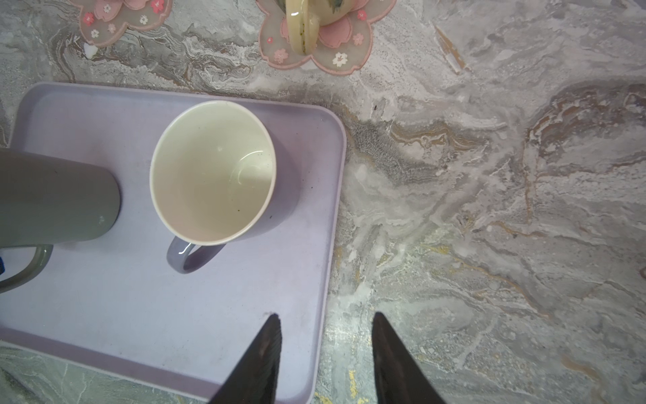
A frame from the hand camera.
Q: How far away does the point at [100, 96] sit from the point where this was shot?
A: ~26.0 cm
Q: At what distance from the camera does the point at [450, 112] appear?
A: ~21.6 cm
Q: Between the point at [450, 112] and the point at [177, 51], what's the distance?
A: ~30.0 cm
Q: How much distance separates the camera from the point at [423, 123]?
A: ~21.8 cm
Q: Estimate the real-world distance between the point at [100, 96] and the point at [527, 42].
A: ~45.1 cm
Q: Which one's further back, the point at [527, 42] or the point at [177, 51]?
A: the point at [177, 51]
